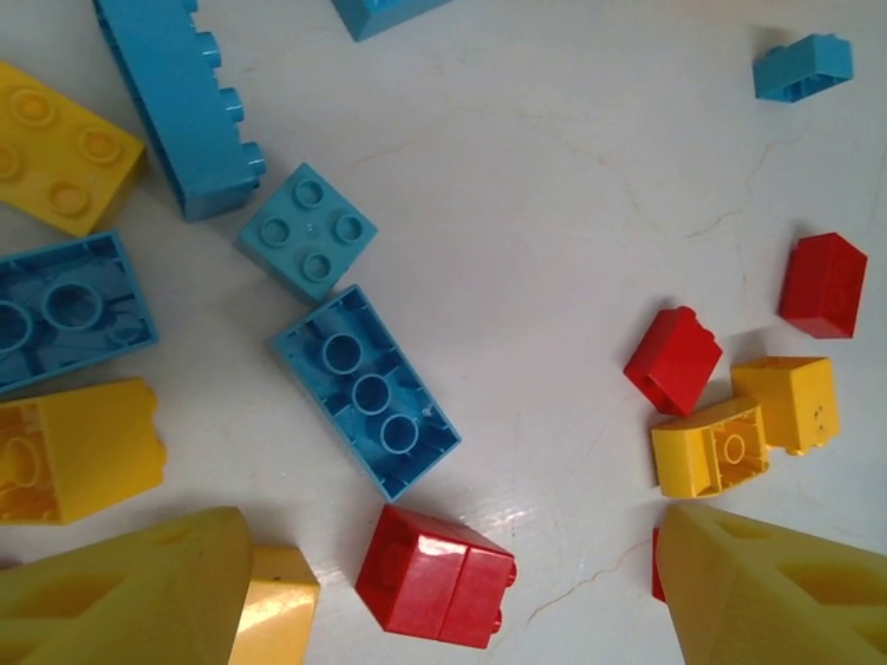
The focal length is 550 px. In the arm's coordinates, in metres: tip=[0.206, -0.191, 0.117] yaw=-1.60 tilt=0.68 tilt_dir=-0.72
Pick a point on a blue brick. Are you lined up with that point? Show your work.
Blue brick: at (367, 392)
Where the gripper would land if lowered vertically: (315, 451)
Error right in the picture ≈ 0.013 m
Error up in the picture ≈ 0.020 m
Picture right, in the arm's axes = (cos(yaw), sin(yaw)) = (cos(-1.60), sin(-1.60)) = (-0.029, -1.000)
Picture up, in the arm's axes = (-sin(yaw), cos(yaw)) = (1.000, -0.029)
Move = error right × picture right + error up × picture up = 0.013 × (-0.029, -1.000) + 0.020 × (1.000, -0.029) = (0.020, -0.014) m
New position = tip + move = (0.206, -0.191) + (0.020, -0.014) = (0.226, -0.205) m
Distance to move = √(0.020² + (-0.014)²) = 0.024 m
Lined up (within 0.02 m)? 0.024 ≥ 0.02, so no
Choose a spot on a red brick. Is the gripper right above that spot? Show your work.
Red brick: at (437, 574)
Where the gripper would land if lowered vertically: (315, 451)
Error right in the picture ≈ 0.030 m
Error up in the picture ≈ -0.036 m
Picture right, in the arm's axes = (cos(yaw), sin(yaw)) = (cos(-1.60), sin(-1.60)) = (-0.029, -1.000)
Picture up, in the arm's axes = (-sin(yaw), cos(yaw)) = (1.000, -0.029)
Move = error right × picture right + error up × picture up = 0.030 × (-0.029, -1.000) + (-0.036) × (1.000, -0.029) = (-0.037, -0.029) m
New position = tip + move = (0.206, -0.191) + (-0.037, -0.029) = (0.169, -0.220) m
Distance to move = √((-0.037)² + (-0.029)²) = 0.047 m
Lined up (within 0.02 m)? 0.047 ≥ 0.02, so no
